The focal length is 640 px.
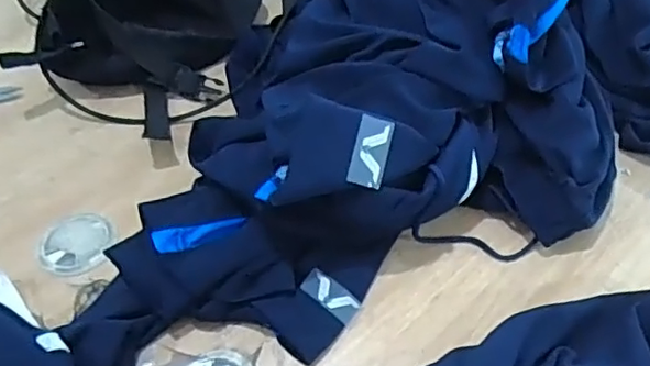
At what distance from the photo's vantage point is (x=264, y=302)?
538 mm

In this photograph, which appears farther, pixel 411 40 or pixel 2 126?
pixel 2 126

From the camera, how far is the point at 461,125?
550 millimetres

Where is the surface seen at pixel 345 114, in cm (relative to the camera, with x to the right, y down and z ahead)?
(1.8, -5.3, 50.8)

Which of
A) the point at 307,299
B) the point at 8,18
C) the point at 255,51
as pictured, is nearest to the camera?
the point at 307,299

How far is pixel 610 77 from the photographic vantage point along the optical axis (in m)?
0.638

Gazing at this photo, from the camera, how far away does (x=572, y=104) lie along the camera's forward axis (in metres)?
0.564

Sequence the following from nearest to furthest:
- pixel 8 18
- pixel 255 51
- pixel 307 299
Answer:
pixel 307 299, pixel 255 51, pixel 8 18

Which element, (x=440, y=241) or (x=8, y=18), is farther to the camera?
(x=8, y=18)

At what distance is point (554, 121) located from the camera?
0.560 meters

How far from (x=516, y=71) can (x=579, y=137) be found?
0.082 meters

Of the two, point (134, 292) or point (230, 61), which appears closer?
point (134, 292)

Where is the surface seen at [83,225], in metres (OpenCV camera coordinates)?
(-0.212, 0.039, 0.610)

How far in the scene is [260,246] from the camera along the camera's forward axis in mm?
557

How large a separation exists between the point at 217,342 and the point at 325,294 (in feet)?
0.308

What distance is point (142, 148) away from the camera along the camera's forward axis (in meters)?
0.672

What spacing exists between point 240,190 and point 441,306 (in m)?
0.198

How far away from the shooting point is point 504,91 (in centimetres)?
56.7

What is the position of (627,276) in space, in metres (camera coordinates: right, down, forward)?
(0.264, 0.082, 0.530)

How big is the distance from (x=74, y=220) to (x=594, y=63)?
0.529 m

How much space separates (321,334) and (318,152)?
0.488ft

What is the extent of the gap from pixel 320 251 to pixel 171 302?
0.125 metres

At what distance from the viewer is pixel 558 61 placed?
579mm
